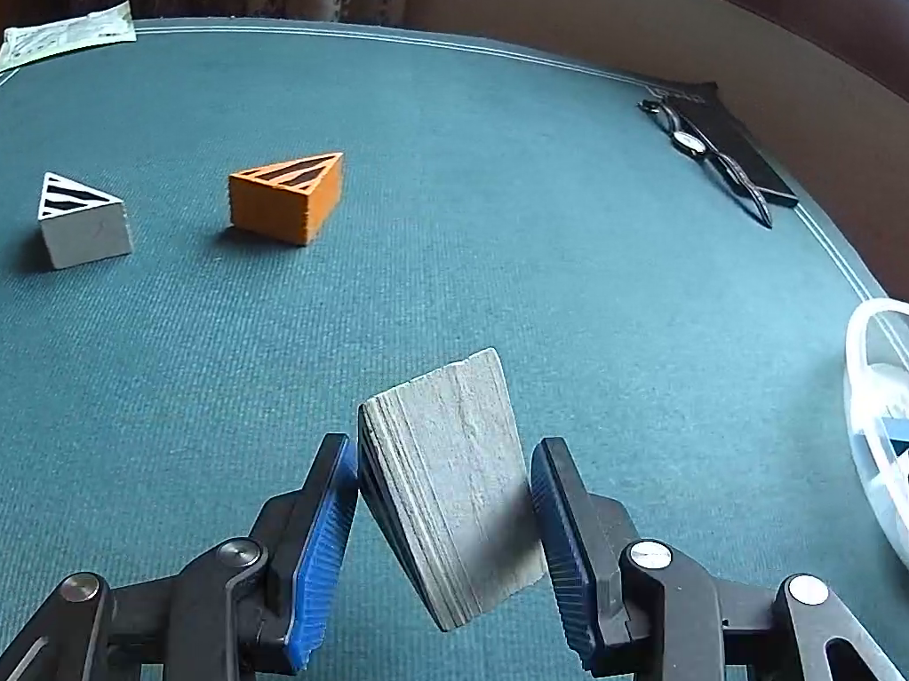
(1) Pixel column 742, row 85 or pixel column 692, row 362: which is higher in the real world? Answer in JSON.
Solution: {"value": "pixel column 742, row 85"}
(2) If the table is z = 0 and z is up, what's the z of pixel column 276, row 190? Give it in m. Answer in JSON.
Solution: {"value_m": 0.03}
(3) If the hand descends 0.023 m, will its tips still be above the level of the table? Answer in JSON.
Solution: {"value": true}
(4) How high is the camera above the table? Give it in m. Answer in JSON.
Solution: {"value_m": 0.17}
